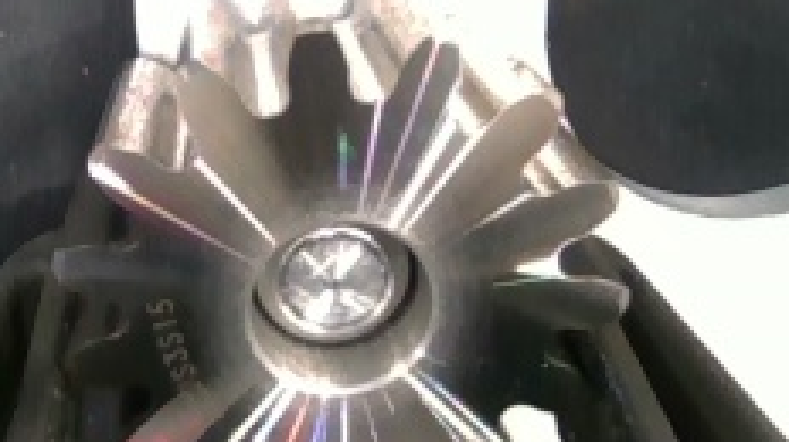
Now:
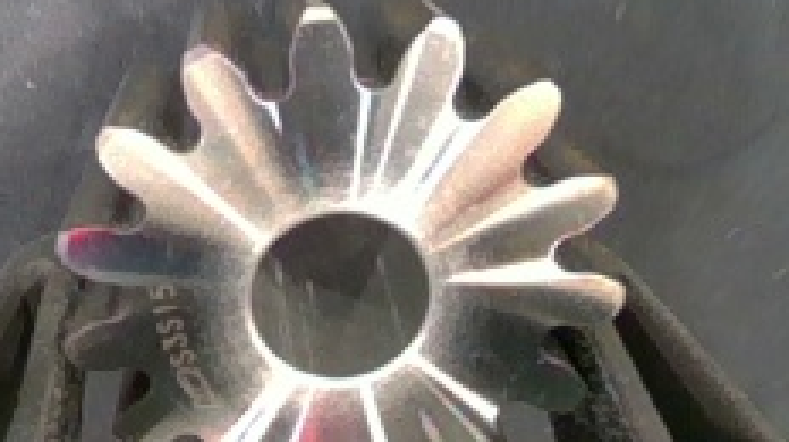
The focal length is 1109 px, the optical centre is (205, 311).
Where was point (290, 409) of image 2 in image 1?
moved
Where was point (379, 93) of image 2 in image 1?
moved
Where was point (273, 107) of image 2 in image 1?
moved
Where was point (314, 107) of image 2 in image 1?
moved
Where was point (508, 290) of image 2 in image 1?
moved
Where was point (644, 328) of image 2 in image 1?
on the gripper
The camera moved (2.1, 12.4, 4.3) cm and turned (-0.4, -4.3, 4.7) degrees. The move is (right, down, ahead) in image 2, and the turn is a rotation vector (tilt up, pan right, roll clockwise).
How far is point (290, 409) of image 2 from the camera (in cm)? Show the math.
Match in image 1: it moved, so can't triangulate
Depth ≈ 10.0 cm
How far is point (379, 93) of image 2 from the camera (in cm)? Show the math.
Match in image 1: it moved, so can't triangulate
Depth ≈ 9.1 cm
